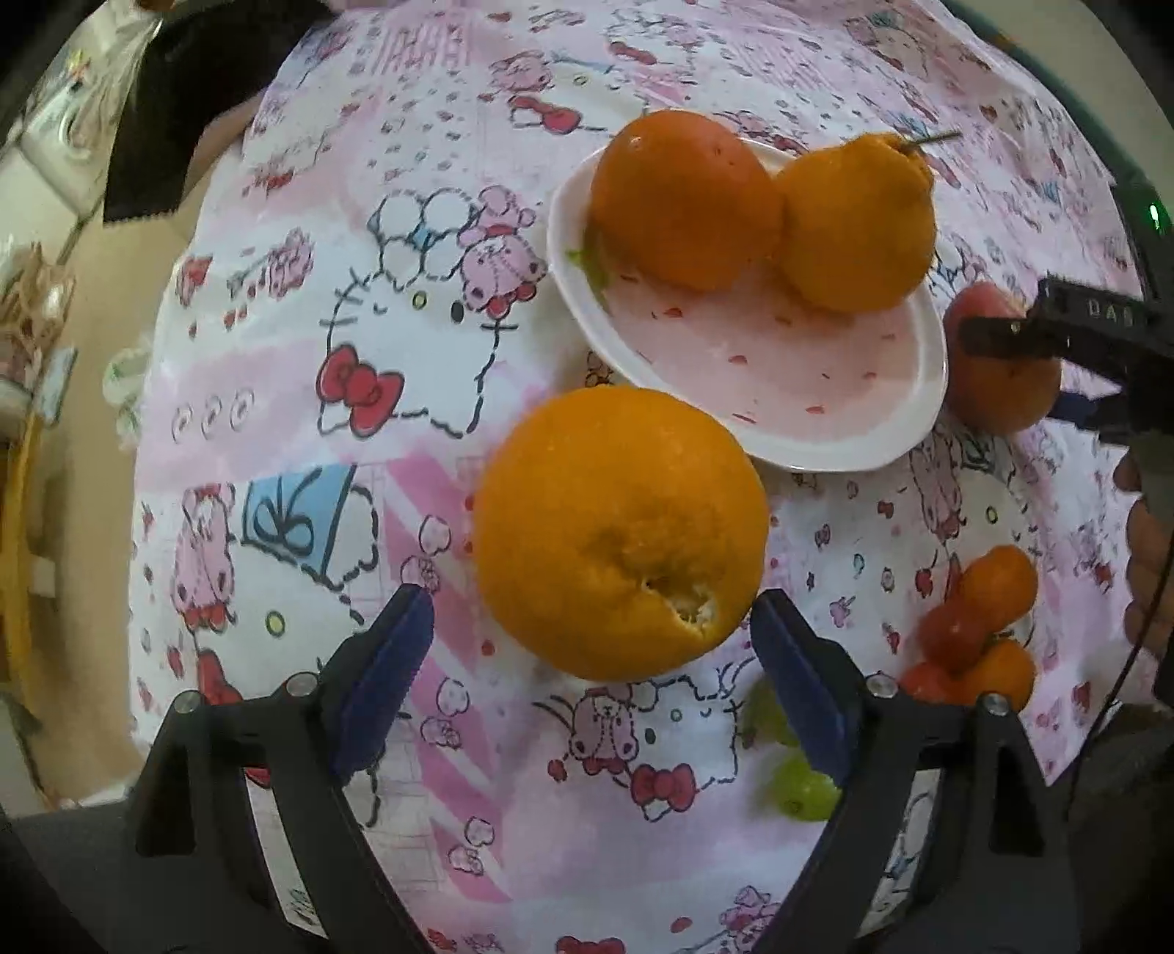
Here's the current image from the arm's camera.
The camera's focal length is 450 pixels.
Not the length, the width: how wide is the large orange at [621, 518]?
[a] 68 mm [b] 102 mm [c] 153 mm [d] 230 mm
=> [a]
